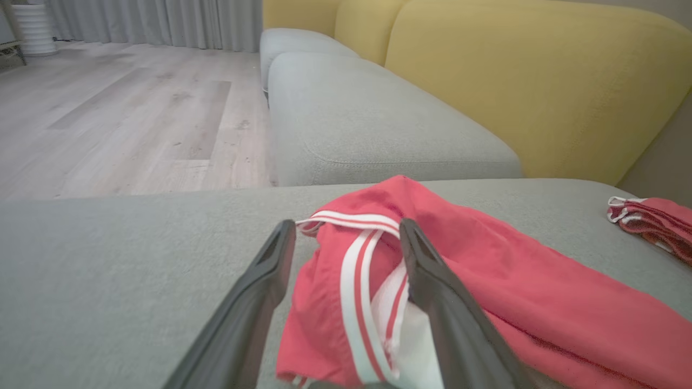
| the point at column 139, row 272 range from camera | 205 mm. |
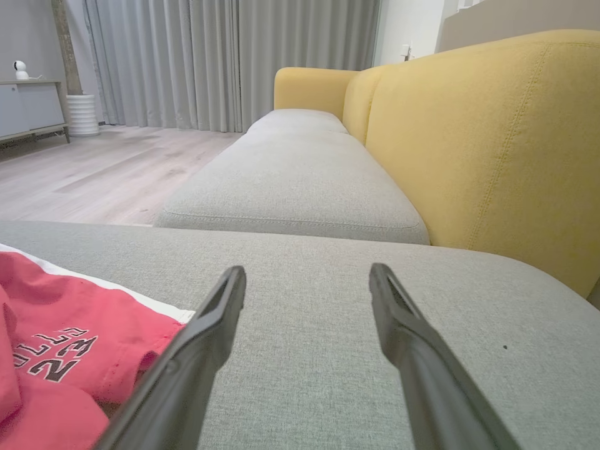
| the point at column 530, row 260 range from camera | 546 mm. |
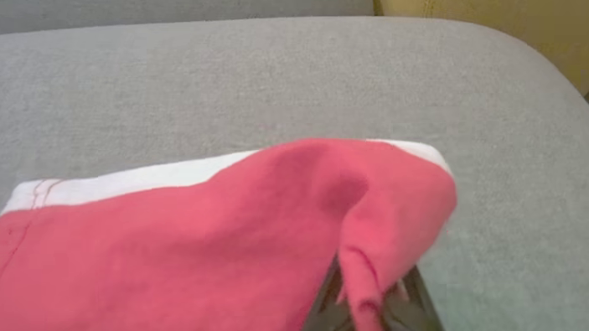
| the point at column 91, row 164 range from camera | 217 mm. |
